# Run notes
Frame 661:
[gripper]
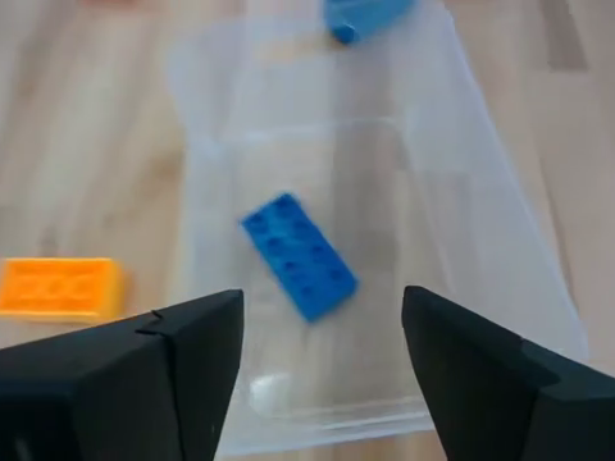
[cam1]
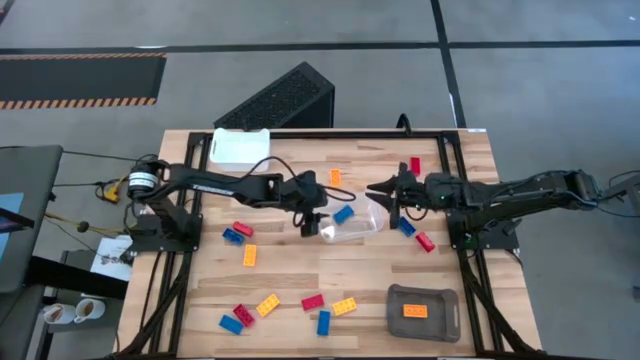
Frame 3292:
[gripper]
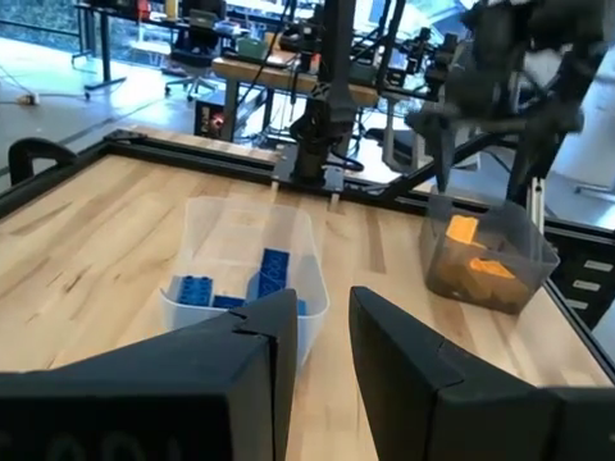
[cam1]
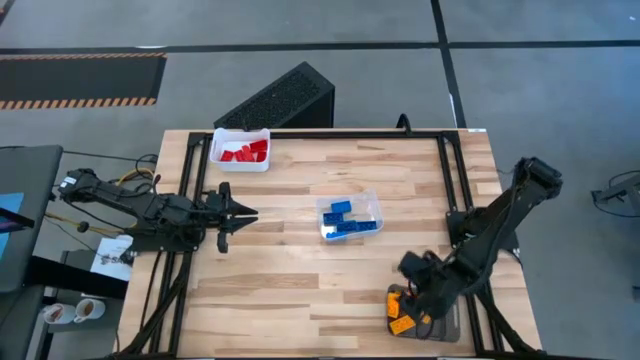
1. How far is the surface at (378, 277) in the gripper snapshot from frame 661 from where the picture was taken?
22.8 centimeters
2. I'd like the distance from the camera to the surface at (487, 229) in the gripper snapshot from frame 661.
23.6 centimeters
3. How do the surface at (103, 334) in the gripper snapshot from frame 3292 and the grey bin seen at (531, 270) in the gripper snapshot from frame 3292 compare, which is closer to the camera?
The surface at (103, 334) in the gripper snapshot from frame 3292
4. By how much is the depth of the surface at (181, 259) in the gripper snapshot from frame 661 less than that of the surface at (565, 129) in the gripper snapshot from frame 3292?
19.1 centimeters
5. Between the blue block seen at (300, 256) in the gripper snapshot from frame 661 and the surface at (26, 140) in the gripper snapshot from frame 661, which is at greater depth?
The surface at (26, 140) in the gripper snapshot from frame 661
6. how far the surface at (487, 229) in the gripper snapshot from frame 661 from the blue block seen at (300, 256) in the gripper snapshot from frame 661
10.8 centimeters
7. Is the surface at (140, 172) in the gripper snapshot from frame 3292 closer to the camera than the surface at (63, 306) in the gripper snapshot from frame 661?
No
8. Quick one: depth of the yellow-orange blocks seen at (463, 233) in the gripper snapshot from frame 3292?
54.2 centimeters
